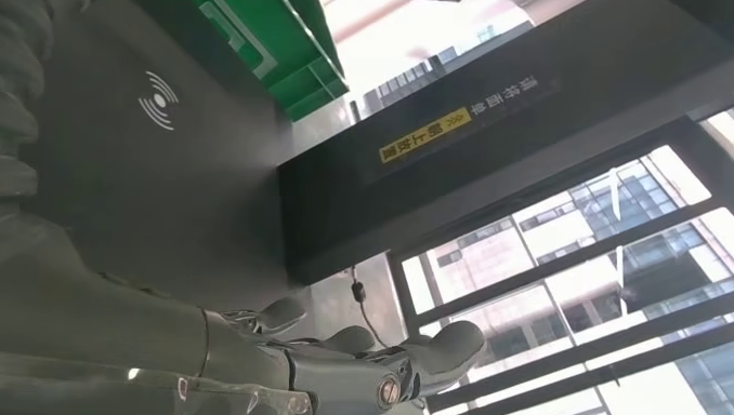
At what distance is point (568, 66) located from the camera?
432mm

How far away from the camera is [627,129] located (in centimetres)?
39.3

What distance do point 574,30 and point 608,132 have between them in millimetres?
123

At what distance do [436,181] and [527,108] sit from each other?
0.104 metres

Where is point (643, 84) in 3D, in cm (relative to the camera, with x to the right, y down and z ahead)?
(22.6, -10.0, 38.6)

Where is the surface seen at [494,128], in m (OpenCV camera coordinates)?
(0.116, -0.072, 0.431)

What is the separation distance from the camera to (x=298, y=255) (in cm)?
45.9

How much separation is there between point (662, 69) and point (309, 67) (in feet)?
1.485

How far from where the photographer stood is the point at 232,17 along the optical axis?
60.0 cm

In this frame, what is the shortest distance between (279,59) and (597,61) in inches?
16.65

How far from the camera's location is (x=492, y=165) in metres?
0.411

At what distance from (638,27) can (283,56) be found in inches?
17.42

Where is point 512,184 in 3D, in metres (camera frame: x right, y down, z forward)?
(0.129, -0.020, 0.416)

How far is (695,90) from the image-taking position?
0.377 metres

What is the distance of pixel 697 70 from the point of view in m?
0.372

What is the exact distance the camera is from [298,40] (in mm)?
657

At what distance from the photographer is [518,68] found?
1.507 feet
